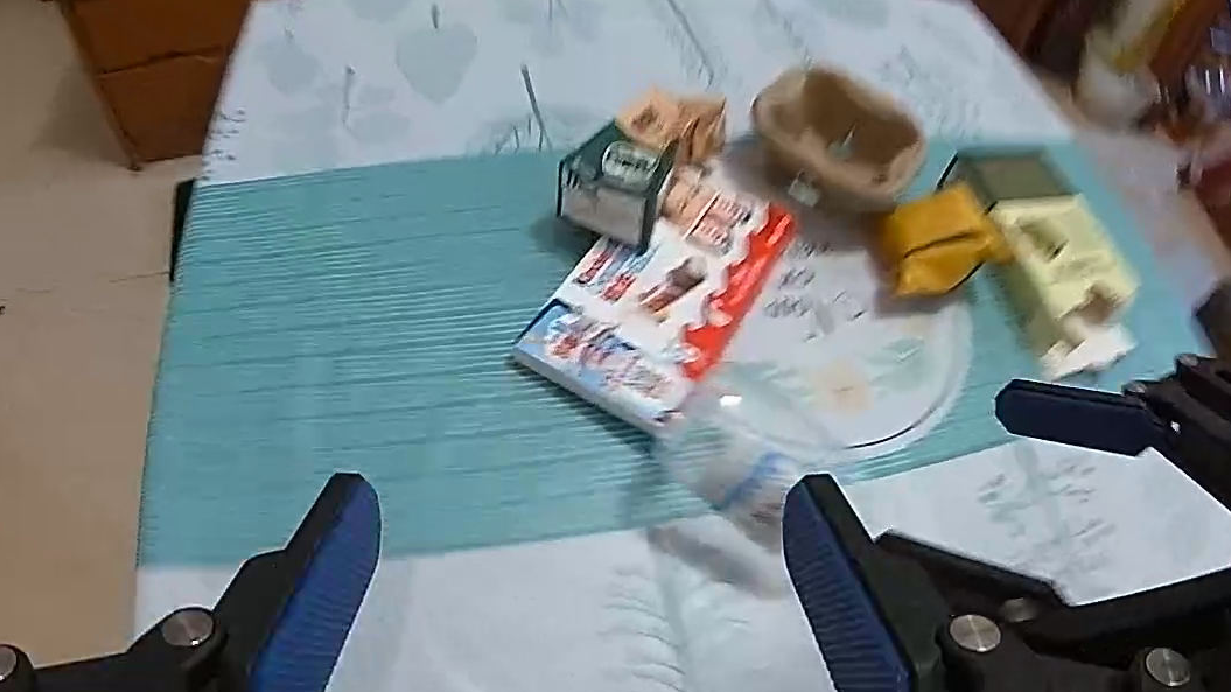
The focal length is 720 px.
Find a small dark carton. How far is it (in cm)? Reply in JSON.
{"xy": [616, 184], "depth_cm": 34.8}
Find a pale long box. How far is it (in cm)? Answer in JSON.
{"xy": [1058, 260], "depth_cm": 36.2}
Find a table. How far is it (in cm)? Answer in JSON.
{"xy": [575, 680], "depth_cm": 25.7}
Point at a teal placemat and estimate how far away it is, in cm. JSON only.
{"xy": [341, 355], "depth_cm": 33.5}
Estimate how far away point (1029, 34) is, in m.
1.668
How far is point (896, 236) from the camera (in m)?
0.374
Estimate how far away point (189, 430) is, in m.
0.306
